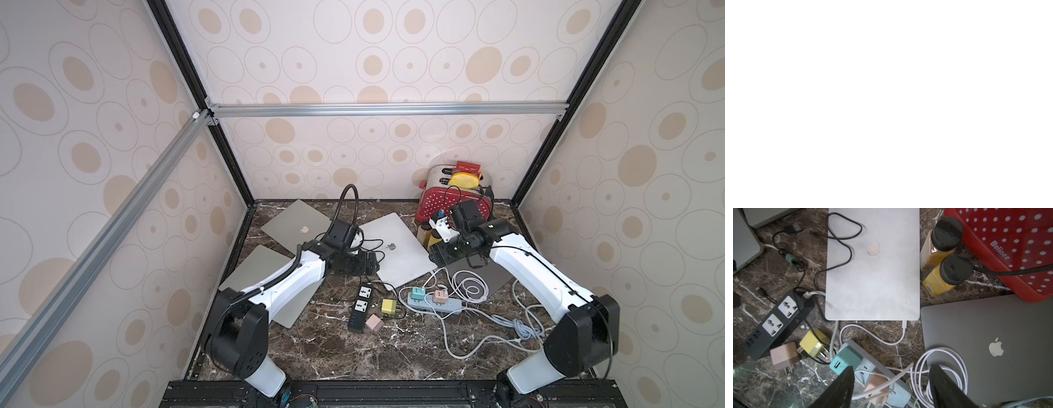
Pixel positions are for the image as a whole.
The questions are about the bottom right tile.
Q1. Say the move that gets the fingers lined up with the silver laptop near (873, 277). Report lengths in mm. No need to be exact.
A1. 44 millimetres to the left, 31 millimetres up

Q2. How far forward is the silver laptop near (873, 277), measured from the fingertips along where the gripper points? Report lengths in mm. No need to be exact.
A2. 192 millimetres

